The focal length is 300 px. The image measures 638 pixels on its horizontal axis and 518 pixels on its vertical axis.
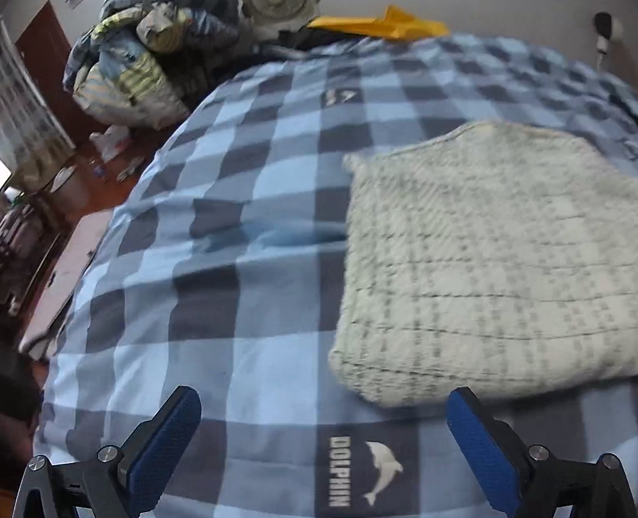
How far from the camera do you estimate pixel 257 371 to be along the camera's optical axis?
230mm

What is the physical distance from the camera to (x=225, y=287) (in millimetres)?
281

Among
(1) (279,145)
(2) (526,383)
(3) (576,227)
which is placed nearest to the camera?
(2) (526,383)

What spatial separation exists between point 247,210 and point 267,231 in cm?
3.8

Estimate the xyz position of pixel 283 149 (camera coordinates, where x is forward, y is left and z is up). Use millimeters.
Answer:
(415, 51, 162)

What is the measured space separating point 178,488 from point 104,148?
257.3 cm

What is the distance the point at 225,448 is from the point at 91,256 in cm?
131.1

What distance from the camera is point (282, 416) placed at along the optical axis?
204mm

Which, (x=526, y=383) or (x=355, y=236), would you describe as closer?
(x=526, y=383)

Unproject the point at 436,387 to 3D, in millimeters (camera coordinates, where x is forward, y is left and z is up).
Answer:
(171, -78, -82)

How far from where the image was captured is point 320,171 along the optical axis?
0.365 meters

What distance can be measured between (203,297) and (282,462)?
0.174m

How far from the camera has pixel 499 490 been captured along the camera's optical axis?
52 mm

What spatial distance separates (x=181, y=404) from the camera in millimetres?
87

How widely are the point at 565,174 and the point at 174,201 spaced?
1.768 feet

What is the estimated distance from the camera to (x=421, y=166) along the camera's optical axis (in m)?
0.331

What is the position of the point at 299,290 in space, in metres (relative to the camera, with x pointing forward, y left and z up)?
(0.264, 0.017, -0.028)

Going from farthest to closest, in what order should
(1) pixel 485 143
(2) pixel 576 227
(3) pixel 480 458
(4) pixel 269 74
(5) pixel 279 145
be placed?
(4) pixel 269 74 → (5) pixel 279 145 → (1) pixel 485 143 → (2) pixel 576 227 → (3) pixel 480 458

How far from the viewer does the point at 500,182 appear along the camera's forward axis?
30.0cm

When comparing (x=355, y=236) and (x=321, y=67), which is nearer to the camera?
(x=355, y=236)

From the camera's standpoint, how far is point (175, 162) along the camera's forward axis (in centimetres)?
48.0

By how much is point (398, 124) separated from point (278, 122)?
0.202m

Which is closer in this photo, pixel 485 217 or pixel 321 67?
pixel 485 217
